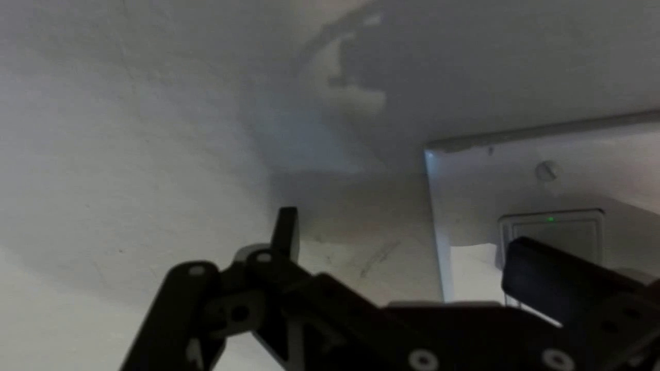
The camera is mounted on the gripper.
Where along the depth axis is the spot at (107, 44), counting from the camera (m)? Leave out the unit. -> 0.169
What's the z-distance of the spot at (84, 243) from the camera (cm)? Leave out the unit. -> 21.0
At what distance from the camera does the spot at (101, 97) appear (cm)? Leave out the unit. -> 17.9
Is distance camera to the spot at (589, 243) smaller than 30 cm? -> yep
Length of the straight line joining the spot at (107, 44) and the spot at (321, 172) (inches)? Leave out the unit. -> 4.4
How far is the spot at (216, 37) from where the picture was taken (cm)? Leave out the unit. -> 15.5
